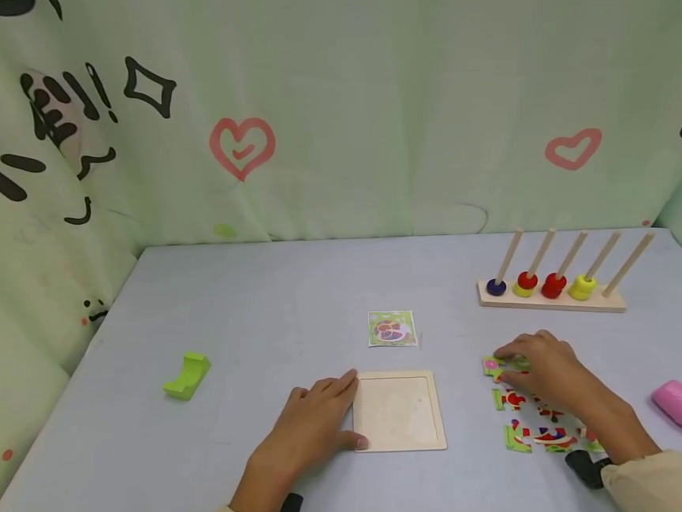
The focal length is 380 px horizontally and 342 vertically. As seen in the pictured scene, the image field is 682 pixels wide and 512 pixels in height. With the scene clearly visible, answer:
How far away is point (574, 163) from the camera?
0.615m

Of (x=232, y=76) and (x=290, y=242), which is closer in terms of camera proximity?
(x=232, y=76)

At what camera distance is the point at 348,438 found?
445 mm

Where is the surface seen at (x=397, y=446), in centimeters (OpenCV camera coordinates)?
(6.8, 25.4, 46.1)

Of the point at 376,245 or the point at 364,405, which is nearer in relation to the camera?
the point at 364,405

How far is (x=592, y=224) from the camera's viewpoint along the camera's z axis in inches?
27.68

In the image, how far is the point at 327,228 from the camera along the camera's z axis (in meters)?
0.732

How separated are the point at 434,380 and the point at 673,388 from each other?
0.283 meters

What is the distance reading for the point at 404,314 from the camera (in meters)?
0.599

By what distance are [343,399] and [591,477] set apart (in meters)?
0.277

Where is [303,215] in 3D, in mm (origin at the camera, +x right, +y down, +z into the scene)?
(-67, -83, 702)

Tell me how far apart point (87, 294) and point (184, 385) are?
26.6 cm

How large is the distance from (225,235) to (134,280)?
0.575ft

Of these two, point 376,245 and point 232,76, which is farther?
point 376,245

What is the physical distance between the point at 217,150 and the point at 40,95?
0.774 feet

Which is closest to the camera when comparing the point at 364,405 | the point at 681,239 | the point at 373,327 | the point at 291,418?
the point at 291,418

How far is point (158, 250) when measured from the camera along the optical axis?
744 mm

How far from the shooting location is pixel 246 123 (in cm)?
59.1

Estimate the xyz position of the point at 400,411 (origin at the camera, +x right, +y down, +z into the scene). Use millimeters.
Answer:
(77, 221, 490)

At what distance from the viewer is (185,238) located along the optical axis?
750mm

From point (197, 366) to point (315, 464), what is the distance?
0.777 feet

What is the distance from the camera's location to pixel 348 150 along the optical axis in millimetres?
618

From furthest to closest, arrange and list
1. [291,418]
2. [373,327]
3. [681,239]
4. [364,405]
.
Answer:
1. [681,239]
2. [373,327]
3. [364,405]
4. [291,418]
